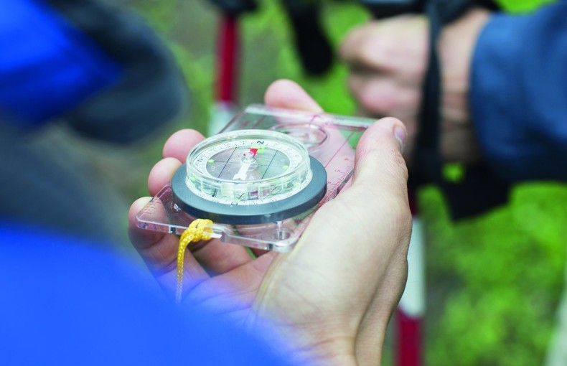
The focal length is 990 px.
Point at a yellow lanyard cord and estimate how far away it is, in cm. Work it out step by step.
Position in the image: (184, 240)
Opposite edges: (175, 301), (201, 219)
Size in pixels = sqrt((201 - 175)^2 + (301 - 219)^2) = 86 px
Real size: about 3.1 cm
Depth = focal length * real size / size in pixels = 990 * 3.1 / 86 = 35.7 cm
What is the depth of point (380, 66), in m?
0.56
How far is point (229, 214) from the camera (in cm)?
35.5
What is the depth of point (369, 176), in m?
0.37
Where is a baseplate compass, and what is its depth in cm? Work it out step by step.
Position in the image: (259, 178)
Opposite edges: (138, 225), (373, 120)
Size in pixels = sqrt((373 - 138)^2 + (225 - 120)^2) = 257 px
Real size: about 9.7 cm
Depth = focal length * real size / size in pixels = 990 * 9.7 / 257 = 37.4 cm
